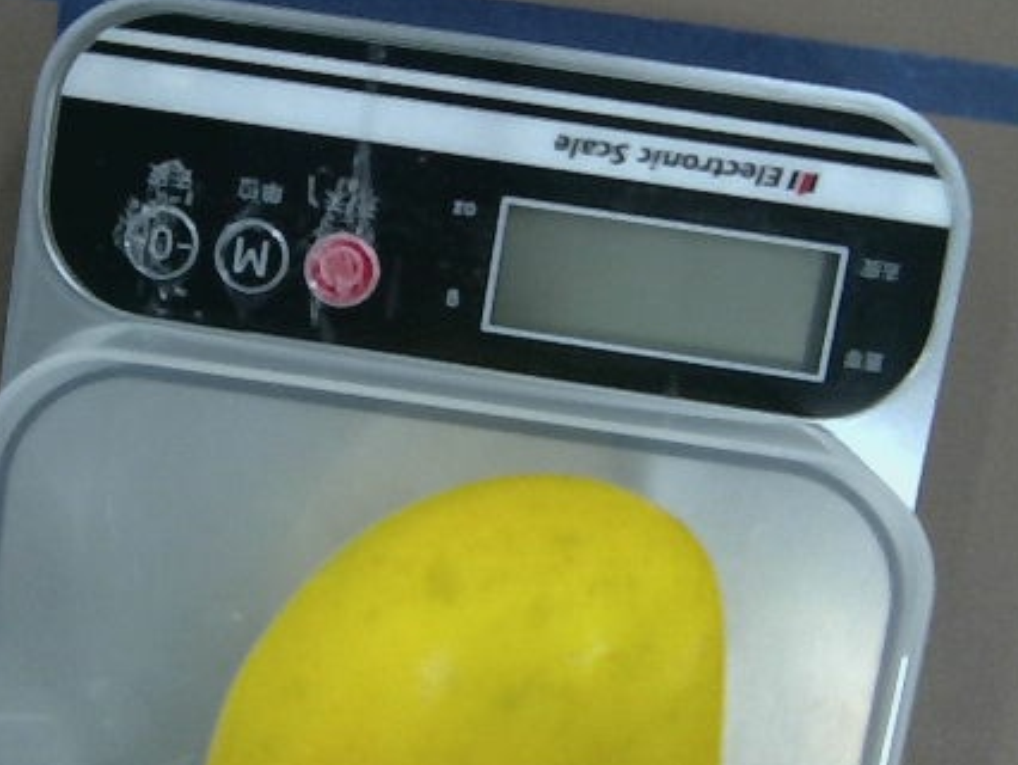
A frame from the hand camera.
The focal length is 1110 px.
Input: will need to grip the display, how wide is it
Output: about 2.1 cm
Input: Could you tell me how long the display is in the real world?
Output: about 5.5 cm
